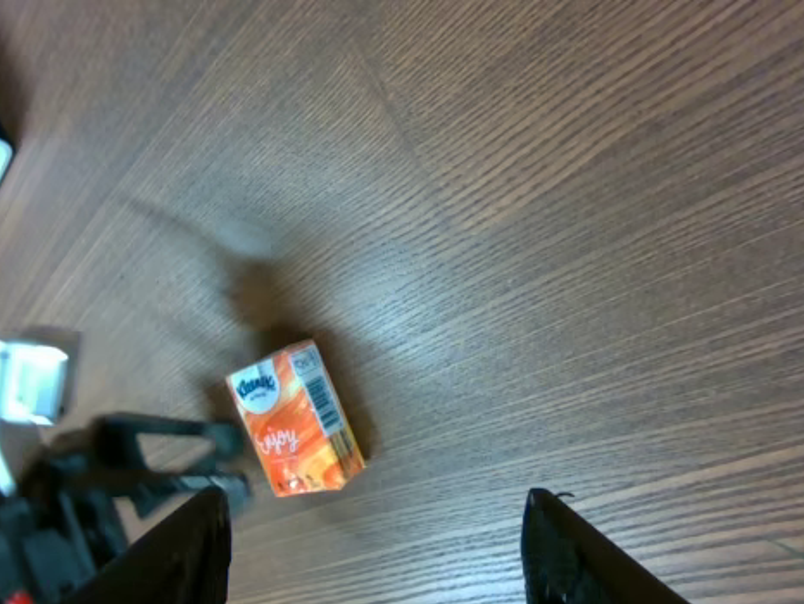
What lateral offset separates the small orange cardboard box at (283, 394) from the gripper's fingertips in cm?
left: 4.7
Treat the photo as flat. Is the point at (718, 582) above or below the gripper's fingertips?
Below.
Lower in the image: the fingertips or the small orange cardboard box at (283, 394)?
The fingertips.
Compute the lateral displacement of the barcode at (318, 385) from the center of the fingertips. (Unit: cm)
left: 3.1
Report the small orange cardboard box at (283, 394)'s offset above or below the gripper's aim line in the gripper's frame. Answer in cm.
down: 8.5
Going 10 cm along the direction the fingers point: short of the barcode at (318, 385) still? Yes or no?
Yes.
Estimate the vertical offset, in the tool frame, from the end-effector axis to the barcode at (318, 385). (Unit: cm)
down: 8.3
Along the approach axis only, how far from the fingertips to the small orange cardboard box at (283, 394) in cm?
16.6
